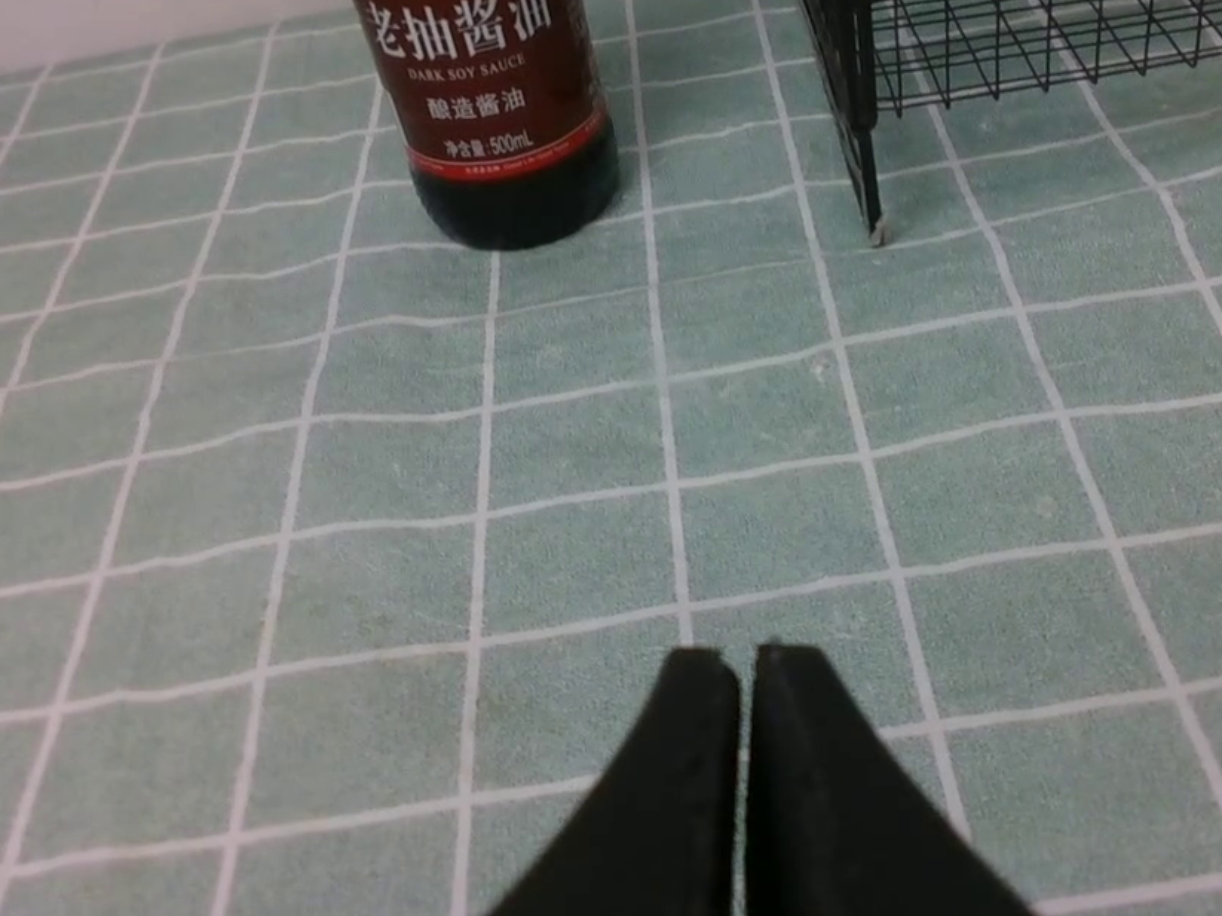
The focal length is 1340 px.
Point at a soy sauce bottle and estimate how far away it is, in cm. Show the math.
Position in the image: (493, 83)
Edge pixels: (376, 64), (584, 14)
Apparent span = sqrt((584 - 376)^2 + (64 - 14)^2) = 214 px
True span: about 5.8 cm
Distance from the camera = focal length * true span / apparent span = 1340 * 5.8 / 214 = 36.3 cm
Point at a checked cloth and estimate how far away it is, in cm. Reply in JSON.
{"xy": [1095, 530], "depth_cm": 29.9}
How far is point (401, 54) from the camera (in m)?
0.357
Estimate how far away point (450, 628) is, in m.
0.299
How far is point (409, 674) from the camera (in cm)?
29.1
